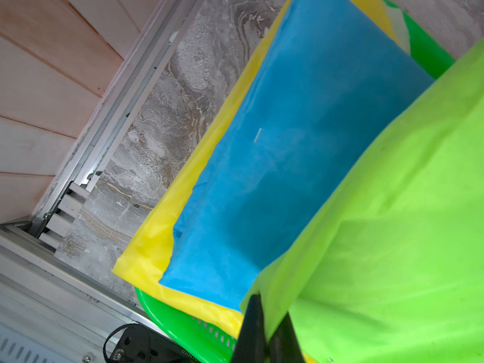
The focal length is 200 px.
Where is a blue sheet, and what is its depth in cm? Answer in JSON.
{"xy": [336, 81], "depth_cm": 14.6}
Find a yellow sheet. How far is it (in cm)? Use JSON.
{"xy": [141, 266], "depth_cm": 15.5}
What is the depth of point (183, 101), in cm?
28.4
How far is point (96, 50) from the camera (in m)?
0.279
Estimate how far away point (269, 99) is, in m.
0.144
